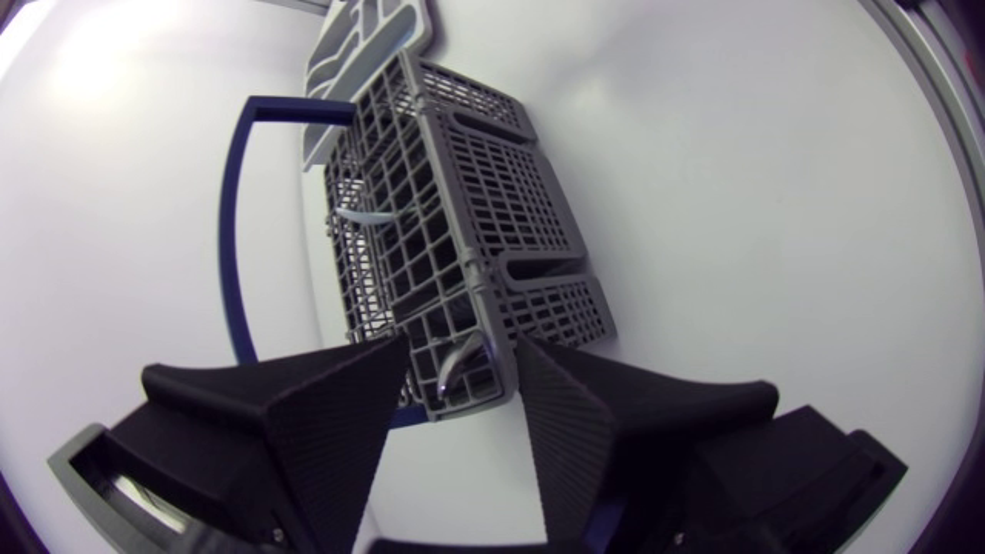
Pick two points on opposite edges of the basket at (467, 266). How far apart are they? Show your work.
Physical size: about 17.5 cm
Opposite edges: (339, 273), (558, 183)
Size in pixels = sqrt((558 - 339)^2 + (273 - 183)^2) = 237 px
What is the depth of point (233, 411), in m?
0.035
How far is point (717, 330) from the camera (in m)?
0.170
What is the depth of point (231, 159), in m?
0.158
